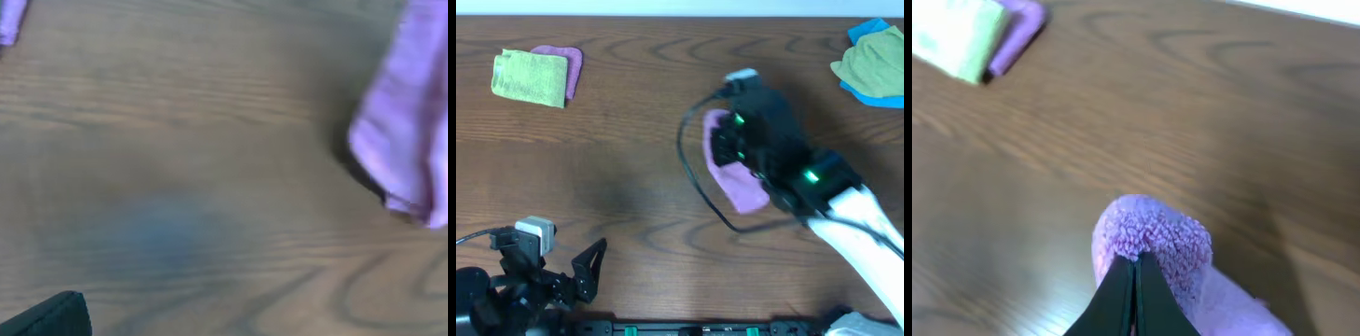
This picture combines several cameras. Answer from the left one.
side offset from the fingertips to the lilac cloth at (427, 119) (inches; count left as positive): -5.4
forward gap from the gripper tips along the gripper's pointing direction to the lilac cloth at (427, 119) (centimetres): 27.4
